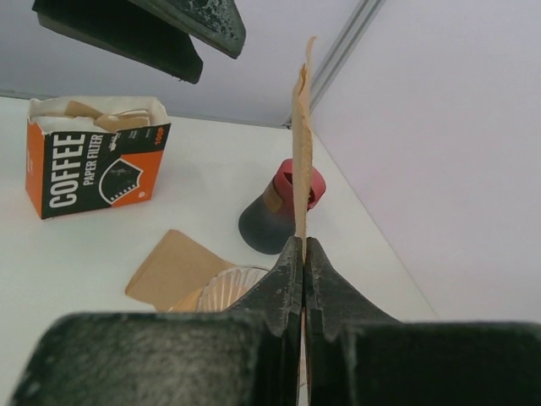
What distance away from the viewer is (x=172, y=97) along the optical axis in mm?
738

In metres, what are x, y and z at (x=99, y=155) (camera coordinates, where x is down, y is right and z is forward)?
(-0.052, -0.185, 0.417)

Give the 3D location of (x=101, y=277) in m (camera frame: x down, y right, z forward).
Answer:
(0.083, -0.189, 0.430)

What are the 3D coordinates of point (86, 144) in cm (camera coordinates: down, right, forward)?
(-6.1, -18.9, 39.6)

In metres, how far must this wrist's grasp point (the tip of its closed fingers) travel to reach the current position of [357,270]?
0.52

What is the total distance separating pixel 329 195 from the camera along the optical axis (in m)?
0.75

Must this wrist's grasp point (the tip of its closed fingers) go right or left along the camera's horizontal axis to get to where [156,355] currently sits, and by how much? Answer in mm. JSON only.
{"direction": "left", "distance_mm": 24}

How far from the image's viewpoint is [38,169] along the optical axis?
39.8cm

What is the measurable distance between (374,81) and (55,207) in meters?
0.61

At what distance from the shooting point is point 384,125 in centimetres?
73.2

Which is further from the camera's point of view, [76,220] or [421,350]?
[76,220]

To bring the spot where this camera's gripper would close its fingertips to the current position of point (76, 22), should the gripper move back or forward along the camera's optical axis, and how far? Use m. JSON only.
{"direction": "forward", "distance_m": 0.033}

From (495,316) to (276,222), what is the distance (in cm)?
40.2

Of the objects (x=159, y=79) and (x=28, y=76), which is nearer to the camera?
(x=28, y=76)

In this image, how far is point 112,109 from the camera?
0.45 metres

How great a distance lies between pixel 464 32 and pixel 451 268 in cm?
41.3

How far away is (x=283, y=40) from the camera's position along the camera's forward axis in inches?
28.77

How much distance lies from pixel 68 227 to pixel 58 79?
310 mm

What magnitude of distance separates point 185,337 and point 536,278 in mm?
649

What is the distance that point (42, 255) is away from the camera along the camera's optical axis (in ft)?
1.37

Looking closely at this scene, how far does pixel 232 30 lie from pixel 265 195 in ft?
1.26

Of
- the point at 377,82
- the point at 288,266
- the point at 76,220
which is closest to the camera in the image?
the point at 288,266

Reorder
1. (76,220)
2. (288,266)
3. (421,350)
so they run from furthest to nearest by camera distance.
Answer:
1. (76,220)
2. (288,266)
3. (421,350)

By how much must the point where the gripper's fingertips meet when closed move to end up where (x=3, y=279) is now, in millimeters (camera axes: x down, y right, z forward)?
(59, -276, 238)

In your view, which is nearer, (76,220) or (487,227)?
(76,220)

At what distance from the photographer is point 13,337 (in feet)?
1.18

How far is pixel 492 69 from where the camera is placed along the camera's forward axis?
1.823 ft
